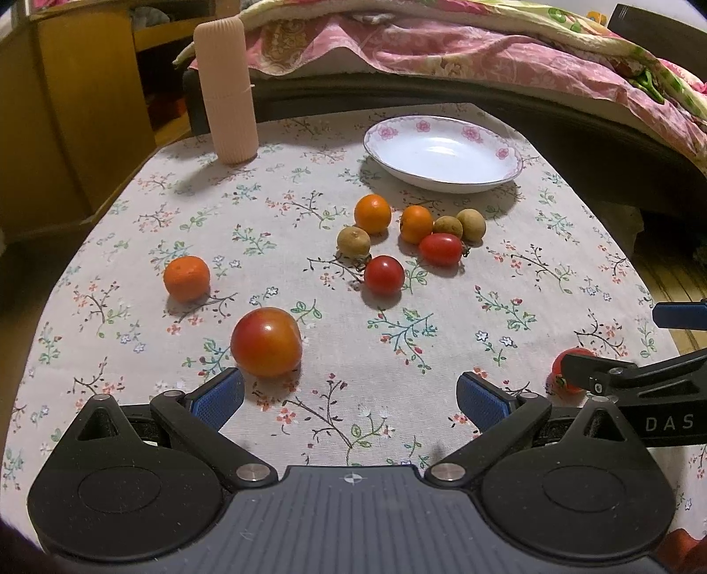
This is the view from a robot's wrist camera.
Input: Give me the width of the large round red-orange tomato near 266,341, please.
1. 0.07 m 2. 0.04 m
Output: 2. 0.04 m
Input: Between the small dimpled orange citrus near 187,278 and the large round red-orange tomato near 266,341, what's the distance?
1. 0.22 m 2. 0.09 m 3. 0.14 m
Output: 2. 0.09 m
Input: Quick one: depth of the small dimpled orange citrus near 187,278?
1. 0.21 m 2. 0.15 m 3. 0.07 m 4. 0.11 m
Output: 1. 0.21 m
Input: Distance of the tall ribbed pale pink cylinder near 226,91 from the lens?
1. 1.30 m 2. 0.30 m 3. 0.62 m 4. 0.14 m
Output: 2. 0.30 m
Input: Depth comparison between the large round red-orange tomato near 266,341 and the pink patterned quilt near 442,49: which is farther?
1. the large round red-orange tomato 2. the pink patterned quilt
Output: 2. the pink patterned quilt
